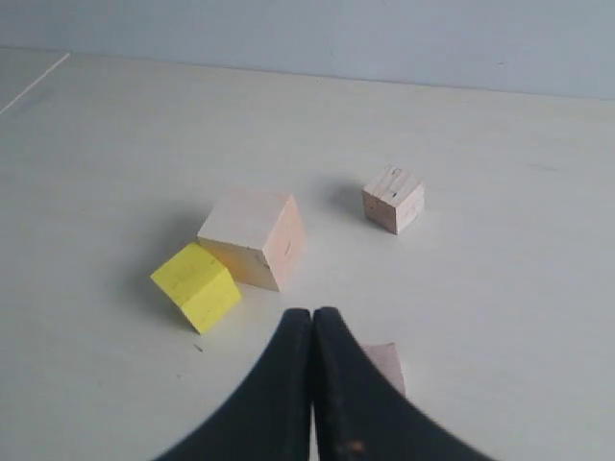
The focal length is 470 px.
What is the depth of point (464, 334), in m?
0.453
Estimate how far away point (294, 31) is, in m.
0.740
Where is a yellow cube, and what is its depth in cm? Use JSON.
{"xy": [193, 278], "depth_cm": 48.3}
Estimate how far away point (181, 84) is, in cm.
84.6
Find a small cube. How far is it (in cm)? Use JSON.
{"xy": [394, 196], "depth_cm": 51.7}
